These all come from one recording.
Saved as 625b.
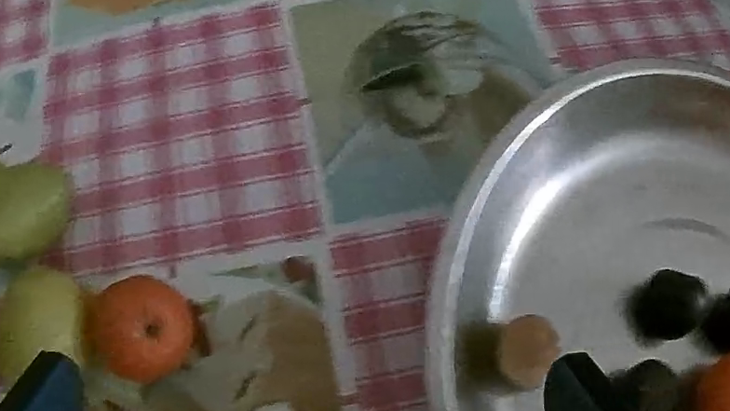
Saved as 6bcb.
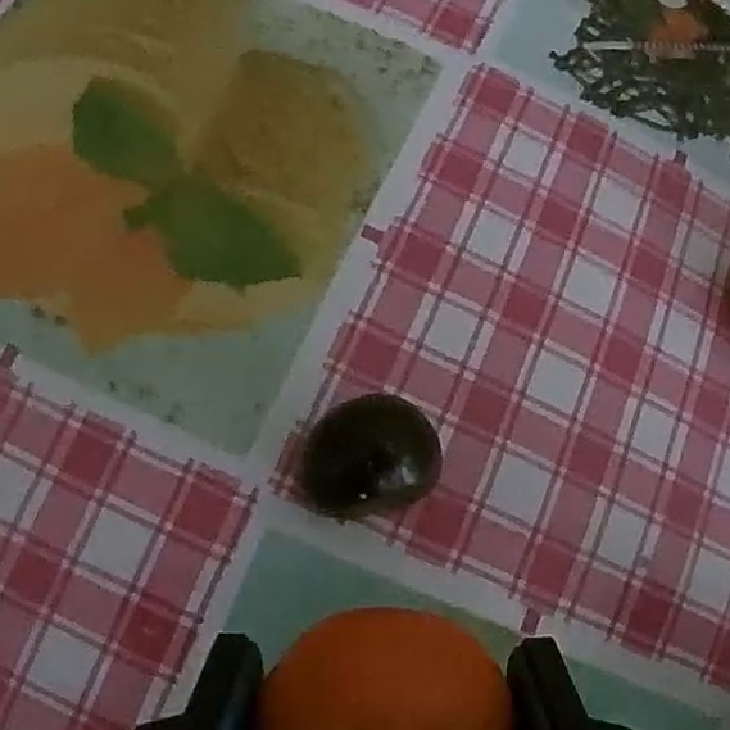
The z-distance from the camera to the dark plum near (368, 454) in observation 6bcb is 14 cm.
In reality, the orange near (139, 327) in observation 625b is 4 cm wide.
